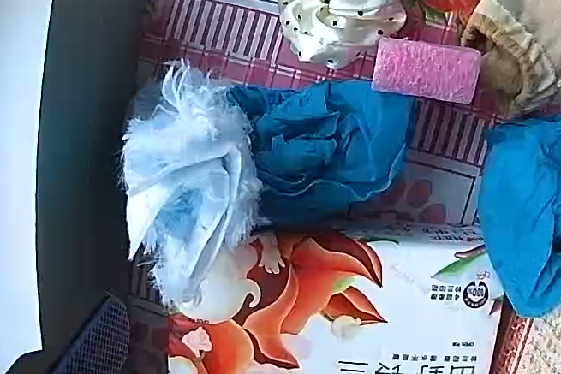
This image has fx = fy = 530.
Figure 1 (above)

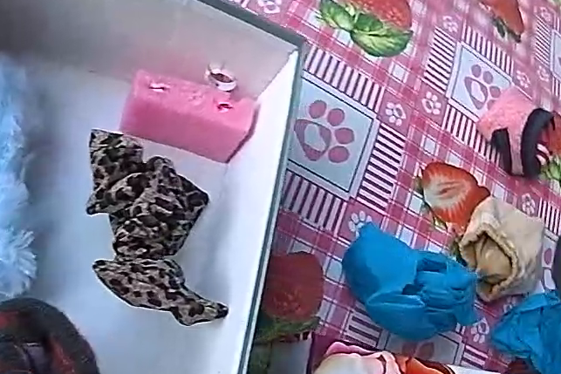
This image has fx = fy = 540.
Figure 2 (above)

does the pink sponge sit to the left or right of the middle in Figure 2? left
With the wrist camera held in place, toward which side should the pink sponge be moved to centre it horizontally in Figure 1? left
